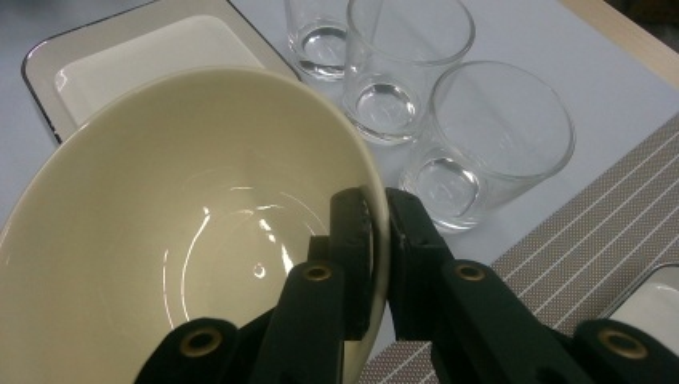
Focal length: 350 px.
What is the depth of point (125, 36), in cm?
26.8
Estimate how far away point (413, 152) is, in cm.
19.8
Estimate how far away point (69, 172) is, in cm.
9.8
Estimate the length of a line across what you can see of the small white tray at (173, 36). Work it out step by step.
Real span ≈ 15.7 cm
Edges: (33, 92), (255, 31)
Apparent span = √((255 - 33)² + (92 - 31)²) = 230 px
